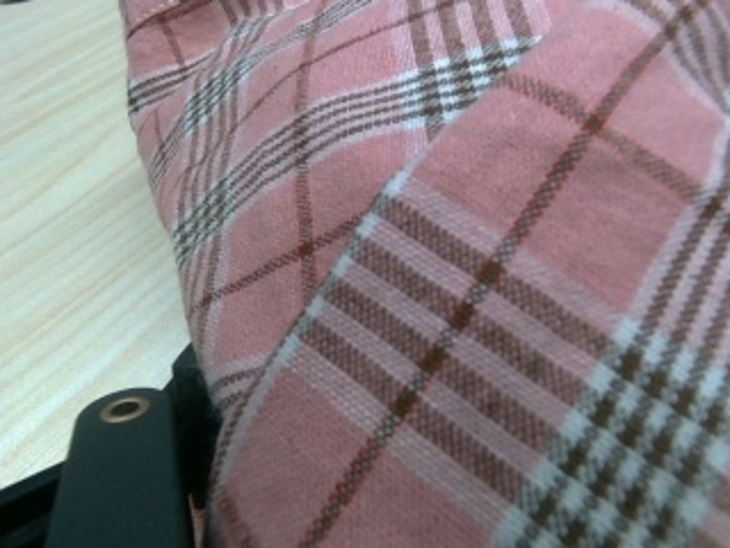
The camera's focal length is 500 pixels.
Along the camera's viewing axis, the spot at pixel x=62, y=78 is 9 inches out.
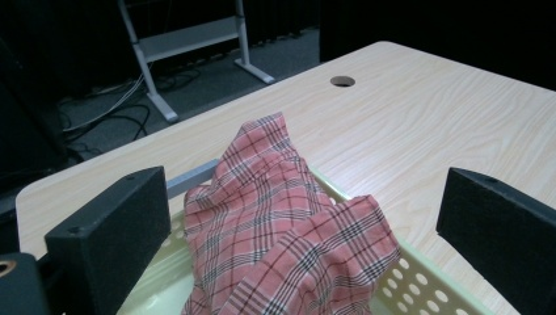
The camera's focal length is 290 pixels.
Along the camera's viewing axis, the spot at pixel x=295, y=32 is 109 inches out.
